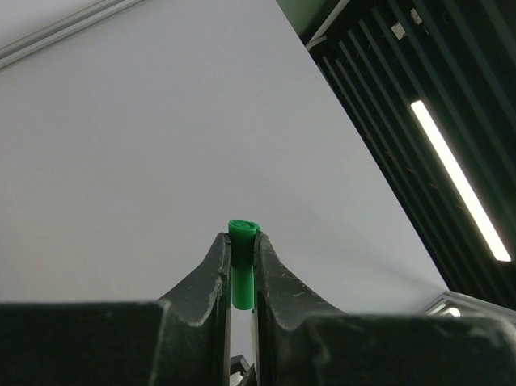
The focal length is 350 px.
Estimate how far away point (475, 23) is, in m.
1.684
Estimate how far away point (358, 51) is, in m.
2.421
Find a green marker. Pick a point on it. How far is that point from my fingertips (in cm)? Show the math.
Where the fingertips would meet: at (242, 239), depth ≈ 14.9 cm
Green marker: at (243, 229), depth ≈ 14.2 cm
Ahead = object depth - fingertip depth = 14.2 - 14.9 = -0.7 cm
Right of the fingertips ≈ 0.0 cm
Down from the fingertips ≈ -0.5 cm
Distance = √(ahead² + right² + down²) = √((-0.7)² + 0.0² + (-0.5)²) = 0.9 cm
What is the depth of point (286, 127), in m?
0.840
